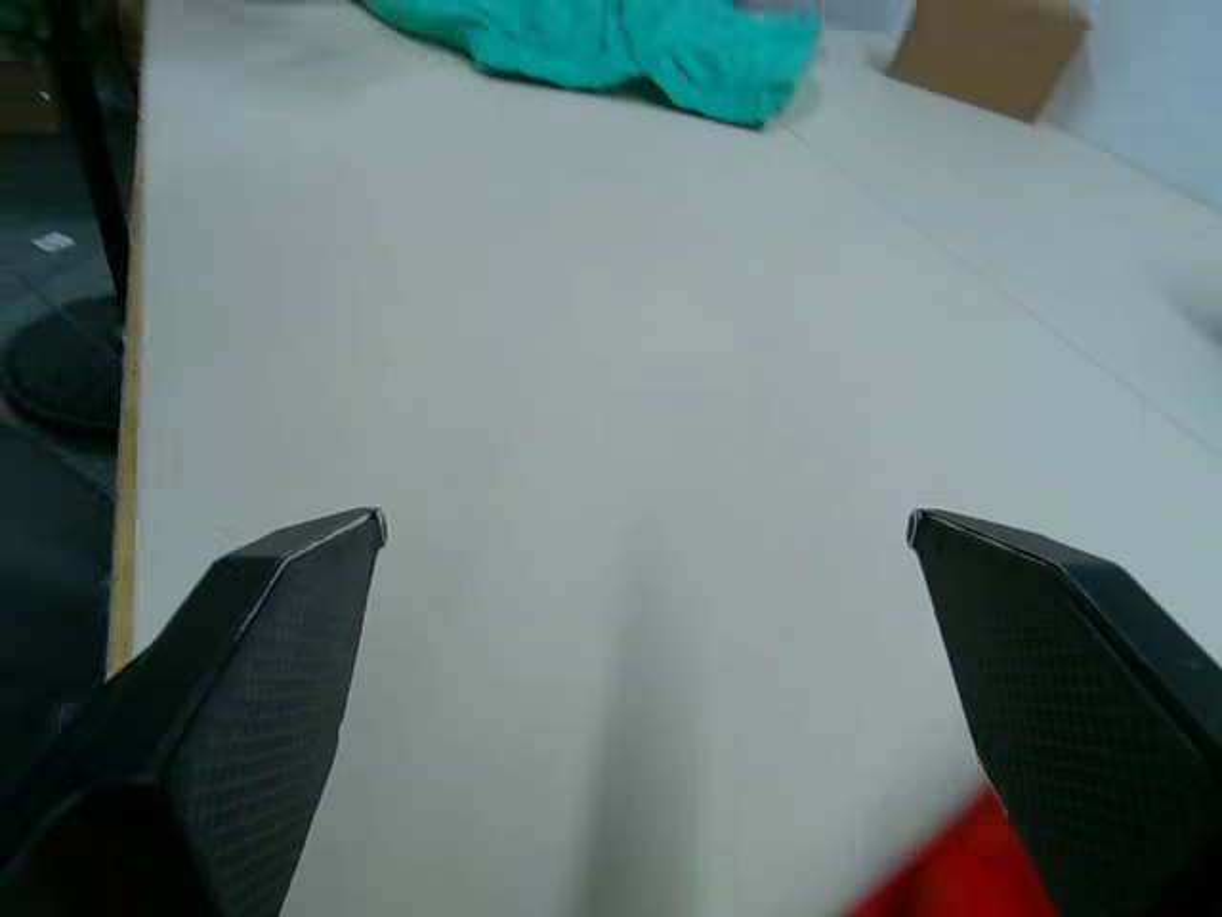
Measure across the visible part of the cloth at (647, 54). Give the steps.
Real size ≈ 27.2 cm
Endpoints: (404, 32), (804, 69)
Size in pixels = √((804 - 404)² + (69 - 32)²) = 402 px
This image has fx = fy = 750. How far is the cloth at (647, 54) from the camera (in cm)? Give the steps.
Depth = focal length × real size / size in pixels = 750 × 27.2 / 402 = 50.7 cm
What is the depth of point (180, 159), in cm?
30.8
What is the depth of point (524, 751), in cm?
15.1
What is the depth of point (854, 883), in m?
0.145
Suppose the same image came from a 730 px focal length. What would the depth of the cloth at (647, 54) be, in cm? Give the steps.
Depth = focal length × real size / size in pixels = 730 × 27.2 / 402 = 49.4 cm
